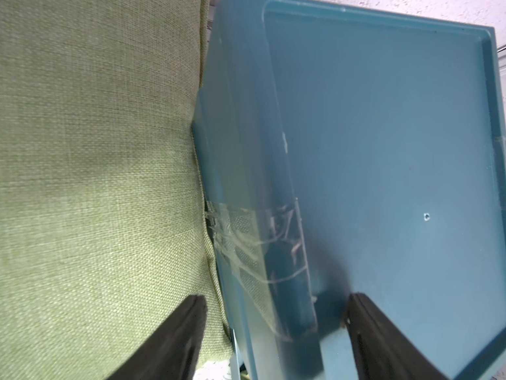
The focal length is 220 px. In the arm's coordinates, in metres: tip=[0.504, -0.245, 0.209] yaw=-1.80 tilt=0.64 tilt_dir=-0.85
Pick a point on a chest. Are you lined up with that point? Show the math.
Chest: at (391, 140)
Where the gripper would land if lowered straight down: (281, 305)
Offset right in the image ≈ 0.052 m
Offset up in the image ≈ 0.070 m
Image right, in the arm's axes = (cos(yaw), sin(yaw)) = (cos(-1.80), sin(-1.80)) = (-0.227, -0.974)
Image up, in the arm's axes = (-sin(yaw), cos(yaw)) = (0.974, -0.227)
Move = offset right × image right + offset up × image up = 0.052 × (-0.227, -0.974) + 0.070 × (0.974, -0.227) = (0.056, -0.067) m
Goal = tip + move = (0.504, -0.245) + (0.056, -0.067) = (0.560, -0.312) m
Distance to move = √(0.056² + (-0.067)²) = 0.087 m
Lined up (within 0.02 m)? 0.087 ≥ 0.02, so no
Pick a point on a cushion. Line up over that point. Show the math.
Cushion: at (83, 157)
Where the gripper would land if lowered straight down: (281, 305)
Offset right in the image ≈ -0.097 m
Offset up in the image ≈ 0.067 m
Image right, in the arm's axes = (cos(yaw), sin(yaw)) = (cos(-1.80), sin(-1.80)) = (-0.227, -0.974)
Image up, in the arm's axes = (-sin(yaw), cos(yaw)) = (0.974, -0.227)
Move = offset right × image right + offset up × image up = -0.097 × (-0.227, -0.974) + 0.067 × (0.974, -0.227) = (0.087, 0.079) m
Goal = tip + move = (0.504, -0.245) + (0.087, 0.079) = (0.591, -0.166) m
Distance to move = √(0.087² + 0.079²) = 0.118 m
Lined up to begin with (within 0.02 m)? 0.118 ≥ 0.02, so no
